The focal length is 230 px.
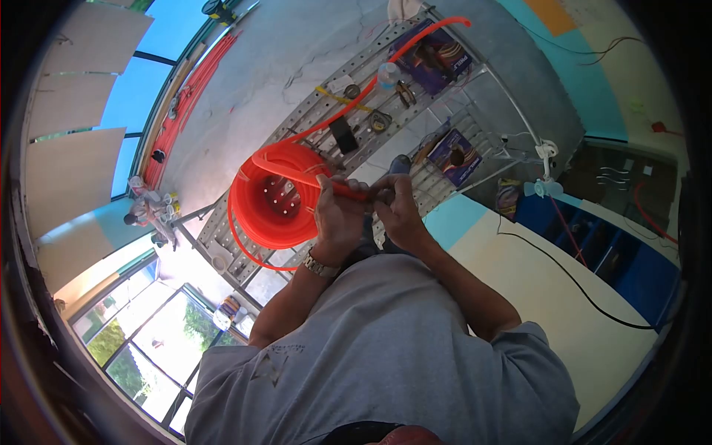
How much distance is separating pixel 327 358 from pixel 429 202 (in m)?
1.294

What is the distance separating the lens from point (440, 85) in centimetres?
71.5

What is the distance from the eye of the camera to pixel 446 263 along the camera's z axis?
1.222 feet

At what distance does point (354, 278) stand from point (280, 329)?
0.175 m

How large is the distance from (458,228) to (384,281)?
1530 mm

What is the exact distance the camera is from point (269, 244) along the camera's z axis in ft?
2.773

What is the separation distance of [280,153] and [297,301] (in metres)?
0.576

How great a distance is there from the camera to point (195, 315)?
3352 millimetres

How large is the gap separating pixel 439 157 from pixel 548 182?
64.2 cm

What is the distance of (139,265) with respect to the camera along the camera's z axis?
282.4 centimetres

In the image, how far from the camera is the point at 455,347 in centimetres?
20.0

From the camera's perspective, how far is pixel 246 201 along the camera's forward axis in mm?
799

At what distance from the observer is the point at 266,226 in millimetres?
839

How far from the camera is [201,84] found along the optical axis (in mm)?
2328

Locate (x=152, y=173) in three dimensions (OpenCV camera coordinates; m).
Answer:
(-3.345, -0.898, 2.709)

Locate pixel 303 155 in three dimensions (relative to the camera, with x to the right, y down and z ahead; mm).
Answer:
(-170, -268, 818)

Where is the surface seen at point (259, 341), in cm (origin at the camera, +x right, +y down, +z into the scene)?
(-17.5, 22.5, 38.0)
